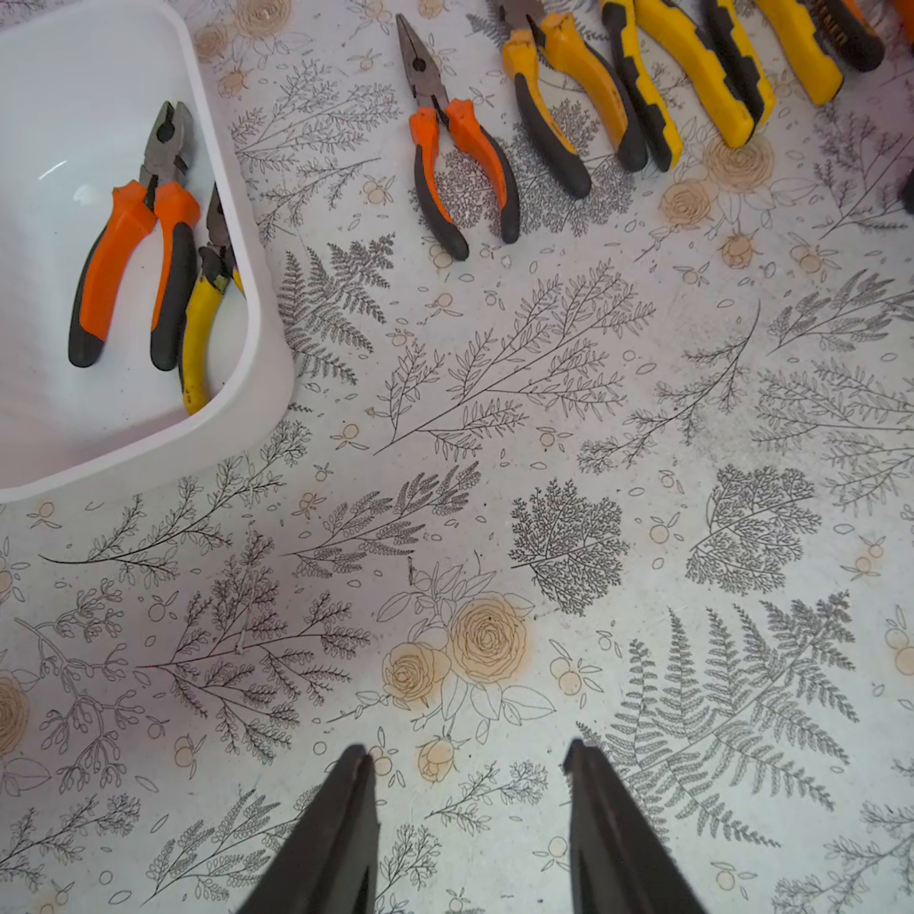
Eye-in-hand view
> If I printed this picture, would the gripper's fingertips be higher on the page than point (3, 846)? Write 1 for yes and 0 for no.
1
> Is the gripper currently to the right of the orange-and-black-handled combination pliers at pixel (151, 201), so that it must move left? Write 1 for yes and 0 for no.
1
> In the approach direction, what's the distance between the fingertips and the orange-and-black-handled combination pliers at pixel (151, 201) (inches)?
approx. 10.6 inches
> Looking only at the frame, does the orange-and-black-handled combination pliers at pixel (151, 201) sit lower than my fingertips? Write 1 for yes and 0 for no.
0
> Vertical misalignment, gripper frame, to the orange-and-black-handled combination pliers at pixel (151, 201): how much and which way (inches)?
3.4 inches up
